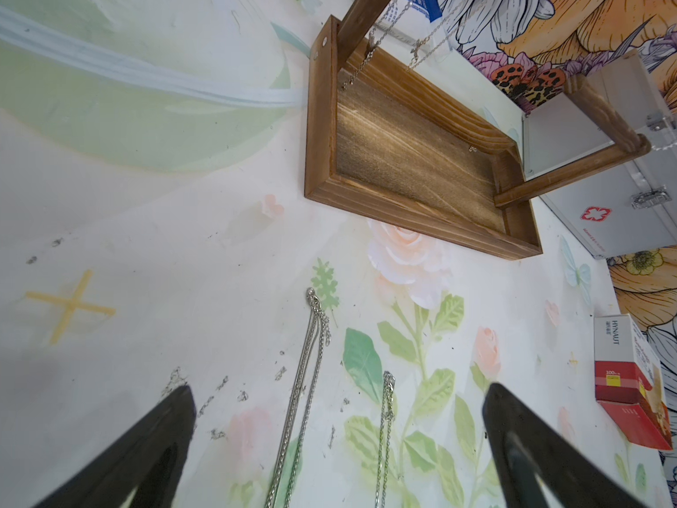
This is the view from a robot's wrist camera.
Measured along the approach axis, the fingertips are short of the brown wooden jewelry display stand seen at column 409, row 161 by 25.1 cm.
To line the gripper up with the brown wooden jewelry display stand, it should move 7.0 cm to the right and 1.3 cm up.
